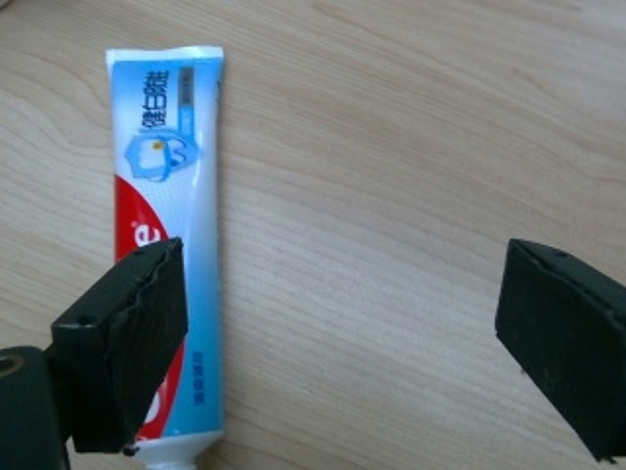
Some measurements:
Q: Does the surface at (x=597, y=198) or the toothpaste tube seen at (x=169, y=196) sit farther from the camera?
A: The surface at (x=597, y=198) lies farther out.
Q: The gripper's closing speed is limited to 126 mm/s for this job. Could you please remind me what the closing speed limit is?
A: The closing speed is limited to 126 mm/s.
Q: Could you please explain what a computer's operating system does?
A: It manages the computer's hardware and lets other programs run on it.
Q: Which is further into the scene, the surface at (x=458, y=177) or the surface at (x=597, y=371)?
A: The surface at (x=458, y=177), by depth.
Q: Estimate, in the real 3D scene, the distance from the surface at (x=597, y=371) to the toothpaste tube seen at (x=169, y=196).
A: Best guess: 15.2cm.
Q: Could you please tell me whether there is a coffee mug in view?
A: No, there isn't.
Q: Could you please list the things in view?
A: Toothpaste tube, wood-grain surface, black gripper jaws
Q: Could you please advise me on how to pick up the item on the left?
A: Grip it gently across its narrow sides so that the soft tube isn't squeezed too hard.
